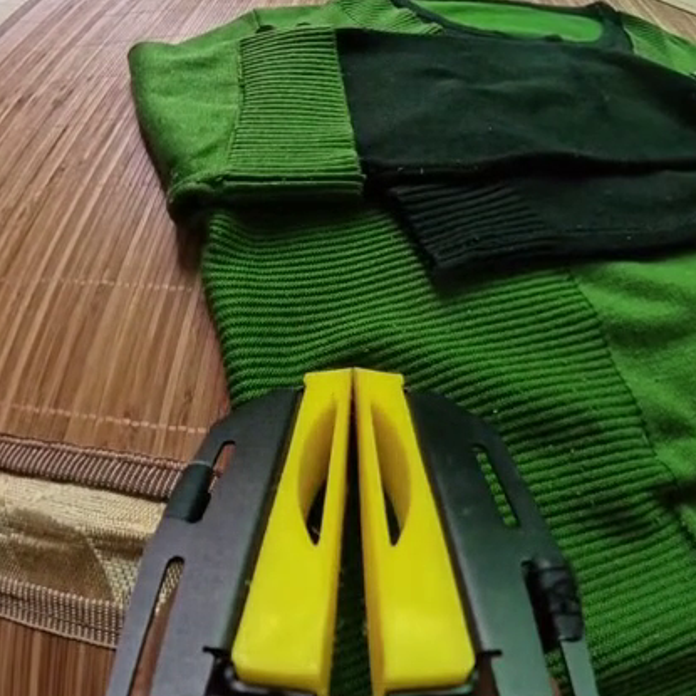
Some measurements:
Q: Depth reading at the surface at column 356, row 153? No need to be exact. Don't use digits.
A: twenty-three centimetres
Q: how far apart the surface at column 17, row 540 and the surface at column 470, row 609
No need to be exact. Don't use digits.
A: seventeen centimetres
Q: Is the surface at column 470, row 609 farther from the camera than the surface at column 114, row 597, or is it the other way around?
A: the surface at column 114, row 597
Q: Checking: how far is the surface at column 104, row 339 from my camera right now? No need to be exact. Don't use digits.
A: nineteen centimetres
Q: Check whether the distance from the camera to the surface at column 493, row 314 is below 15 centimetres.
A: nope
